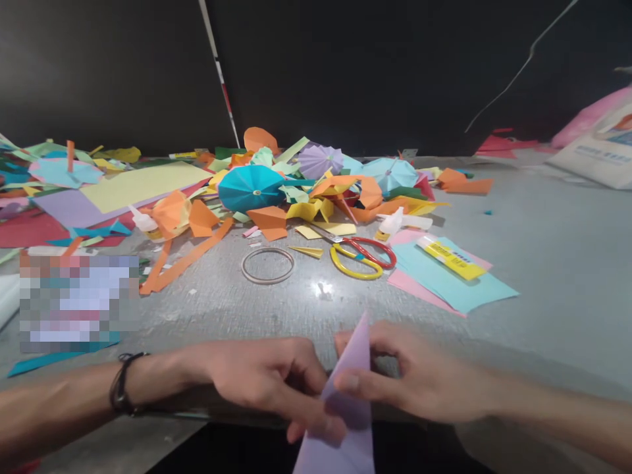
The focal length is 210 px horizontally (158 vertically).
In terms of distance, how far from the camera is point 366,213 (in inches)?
17.32

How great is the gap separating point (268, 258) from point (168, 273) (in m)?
0.164

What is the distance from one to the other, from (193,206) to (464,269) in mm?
461

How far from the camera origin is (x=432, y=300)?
0.325 meters

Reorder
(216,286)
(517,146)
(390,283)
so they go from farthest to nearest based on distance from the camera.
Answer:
1. (517,146)
2. (390,283)
3. (216,286)

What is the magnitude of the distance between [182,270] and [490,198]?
0.709 meters

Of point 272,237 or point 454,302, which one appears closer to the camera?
point 454,302

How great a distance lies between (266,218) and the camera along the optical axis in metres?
0.402

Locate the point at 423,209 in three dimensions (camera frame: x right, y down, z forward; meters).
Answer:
(0.232, -0.081, 0.499)

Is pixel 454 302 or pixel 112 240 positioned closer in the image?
pixel 454 302

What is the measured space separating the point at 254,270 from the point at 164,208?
8.22 inches

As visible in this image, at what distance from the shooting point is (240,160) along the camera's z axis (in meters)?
0.511

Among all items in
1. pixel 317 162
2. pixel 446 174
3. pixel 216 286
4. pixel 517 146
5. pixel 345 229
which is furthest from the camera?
pixel 517 146

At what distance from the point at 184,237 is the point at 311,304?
0.937ft

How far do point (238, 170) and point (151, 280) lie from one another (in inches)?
11.48

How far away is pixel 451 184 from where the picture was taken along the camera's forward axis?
58.7 cm

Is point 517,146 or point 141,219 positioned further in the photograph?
point 517,146

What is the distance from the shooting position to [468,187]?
0.590 metres

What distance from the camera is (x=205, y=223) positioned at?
376 millimetres

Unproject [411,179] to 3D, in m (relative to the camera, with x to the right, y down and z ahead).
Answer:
(0.224, -0.182, 0.535)

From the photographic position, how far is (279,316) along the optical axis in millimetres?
280

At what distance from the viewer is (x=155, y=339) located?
244mm

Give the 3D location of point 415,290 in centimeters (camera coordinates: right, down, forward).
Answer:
(14.2, 10.4, 33.3)
